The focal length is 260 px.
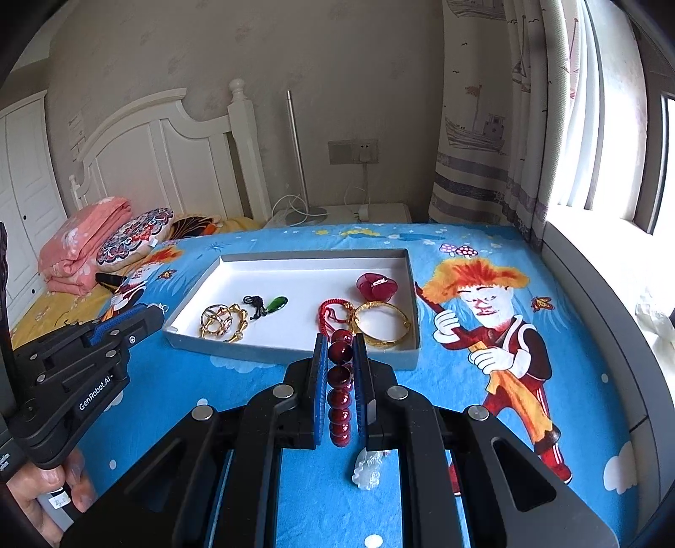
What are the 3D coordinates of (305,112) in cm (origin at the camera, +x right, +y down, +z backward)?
(-12.2, -59.8, -79.6)

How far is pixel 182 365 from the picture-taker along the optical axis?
0.847ft

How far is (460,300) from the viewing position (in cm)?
29.7

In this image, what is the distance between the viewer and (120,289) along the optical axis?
0.41 metres

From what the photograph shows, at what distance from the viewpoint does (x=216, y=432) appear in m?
0.06

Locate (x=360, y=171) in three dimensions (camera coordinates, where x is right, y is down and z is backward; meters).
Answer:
(0.078, -0.397, -0.904)

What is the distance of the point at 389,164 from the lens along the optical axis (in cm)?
87.6

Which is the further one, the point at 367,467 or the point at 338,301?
the point at 338,301

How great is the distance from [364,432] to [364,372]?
2.3 cm

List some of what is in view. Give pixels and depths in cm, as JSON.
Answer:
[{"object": "bed", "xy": [442, 270], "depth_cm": 35.0}, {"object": "beads", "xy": [340, 379], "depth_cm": 10.9}, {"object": "tray", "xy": [236, 263], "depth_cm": 39.6}]

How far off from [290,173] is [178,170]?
1.730 ft

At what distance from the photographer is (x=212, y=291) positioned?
0.36 metres

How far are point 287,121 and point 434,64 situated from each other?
22.73 inches

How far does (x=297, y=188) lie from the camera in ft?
3.19

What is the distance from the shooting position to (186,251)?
47.6cm

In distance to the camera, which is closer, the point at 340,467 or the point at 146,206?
the point at 340,467

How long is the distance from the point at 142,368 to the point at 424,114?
1.01 metres

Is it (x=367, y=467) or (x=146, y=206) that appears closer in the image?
(x=367, y=467)
